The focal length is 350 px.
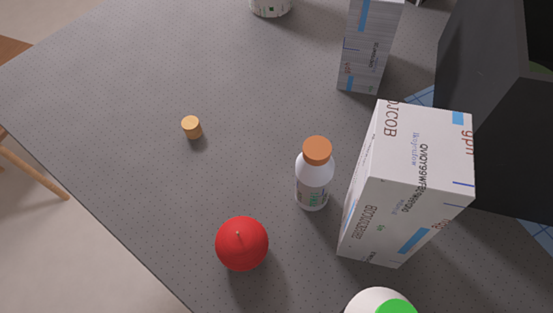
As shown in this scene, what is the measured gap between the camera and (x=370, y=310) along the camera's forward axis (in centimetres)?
26.4

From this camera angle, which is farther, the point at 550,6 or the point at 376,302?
the point at 550,6

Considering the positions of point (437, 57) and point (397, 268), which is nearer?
point (397, 268)

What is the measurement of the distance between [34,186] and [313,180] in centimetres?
162.4

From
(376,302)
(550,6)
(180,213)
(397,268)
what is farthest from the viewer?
(550,6)

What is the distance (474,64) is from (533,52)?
274 millimetres

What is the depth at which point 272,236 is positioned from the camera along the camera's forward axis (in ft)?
1.42

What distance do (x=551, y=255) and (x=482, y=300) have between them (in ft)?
0.35

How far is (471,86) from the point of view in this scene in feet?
1.20

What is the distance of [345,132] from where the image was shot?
19.96 inches

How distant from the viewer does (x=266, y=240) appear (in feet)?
1.28

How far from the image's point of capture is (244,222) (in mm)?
386

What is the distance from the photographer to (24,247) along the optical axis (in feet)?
4.61

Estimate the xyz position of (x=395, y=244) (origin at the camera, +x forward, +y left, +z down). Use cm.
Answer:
(33.9, -11.7, 8.7)

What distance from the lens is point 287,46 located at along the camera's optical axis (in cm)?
60.4

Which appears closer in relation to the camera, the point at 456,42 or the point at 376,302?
the point at 376,302

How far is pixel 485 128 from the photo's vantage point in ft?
1.04

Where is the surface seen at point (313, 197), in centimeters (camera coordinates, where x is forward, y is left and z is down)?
(40.9, -4.4, 4.8)

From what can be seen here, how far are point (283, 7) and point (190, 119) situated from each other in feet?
0.94

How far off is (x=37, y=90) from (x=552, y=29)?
0.81m

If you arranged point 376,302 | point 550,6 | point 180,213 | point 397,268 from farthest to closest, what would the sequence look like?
point 550,6 → point 180,213 → point 397,268 → point 376,302

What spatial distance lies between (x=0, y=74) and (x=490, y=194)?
30.43 inches

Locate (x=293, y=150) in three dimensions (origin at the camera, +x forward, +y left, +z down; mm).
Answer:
(495, -24, -9)
